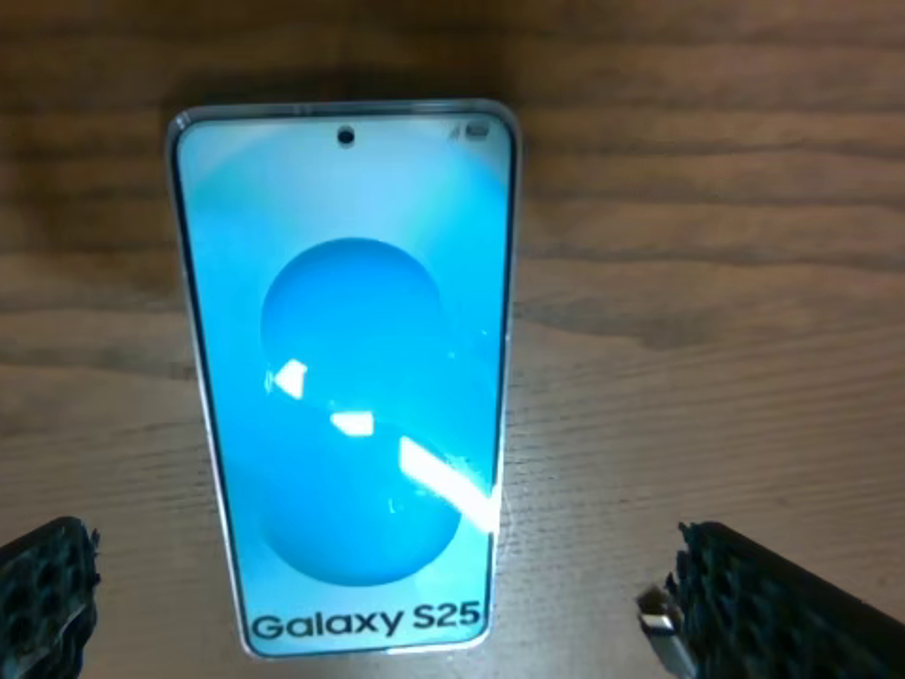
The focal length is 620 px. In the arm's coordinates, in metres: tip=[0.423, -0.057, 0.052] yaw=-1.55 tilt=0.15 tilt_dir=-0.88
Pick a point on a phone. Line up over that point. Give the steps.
Phone: pixel (347, 198)
Where the gripper would land: (354, 409)
Offset right in the picture ≈ -0.001 m
Offset up in the picture ≈ 0.048 m
Picture right, in the arm's axes = (cos(yaw), sin(yaw)) = (cos(-1.55), sin(-1.55)) = (0.021, -1.000)
Picture up, in the arm's axes = (-sin(yaw), cos(yaw)) = (1.000, 0.021)
Move = offset right × picture right + offset up × picture up = -0.001 × (0.021, -1.000) + 0.048 × (1.000, 0.021) = (0.048, 0.002) m
Goal = tip + move = (0.423, -0.057) + (0.048, 0.002) = (0.471, -0.055) m
Length of the move = √(0.048² + 0.002²) = 0.048 m
Lined up before the move (within 0.02 m)? 0.048 ≥ 0.02, so no
